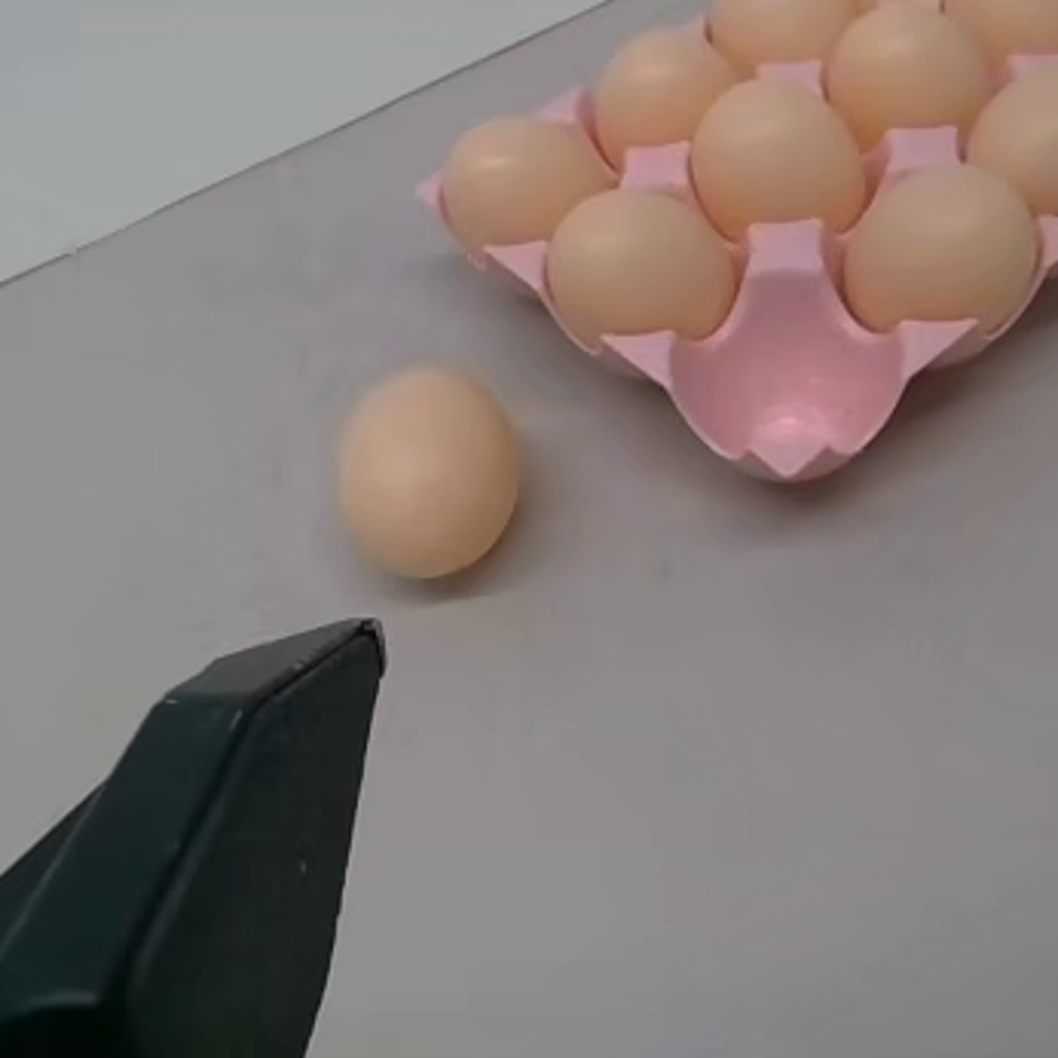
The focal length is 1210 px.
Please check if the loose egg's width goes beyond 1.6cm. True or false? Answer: true
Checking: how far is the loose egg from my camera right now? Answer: It's 23.4cm away.
